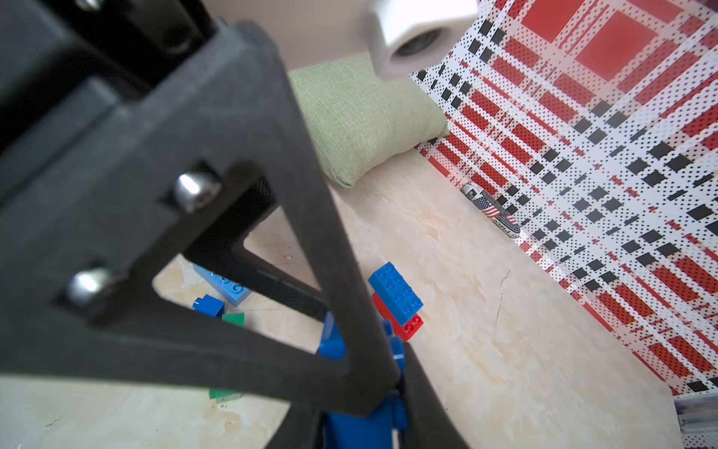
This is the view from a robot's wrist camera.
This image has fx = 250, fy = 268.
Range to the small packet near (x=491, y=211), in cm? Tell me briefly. About 58.3 centimeters from the camera.
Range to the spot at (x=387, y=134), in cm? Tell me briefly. About 41.3 centimeters from the camera.
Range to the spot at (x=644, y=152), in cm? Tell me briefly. About 42.9 centimeters from the camera.
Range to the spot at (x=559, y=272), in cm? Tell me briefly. About 58.0 centimeters from the camera.
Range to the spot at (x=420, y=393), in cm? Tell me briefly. About 6.9 centimeters from the camera.
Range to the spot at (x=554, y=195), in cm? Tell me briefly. About 53.9 centimeters from the camera.
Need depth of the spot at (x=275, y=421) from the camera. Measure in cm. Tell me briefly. Estimated at 23.5 centimeters.
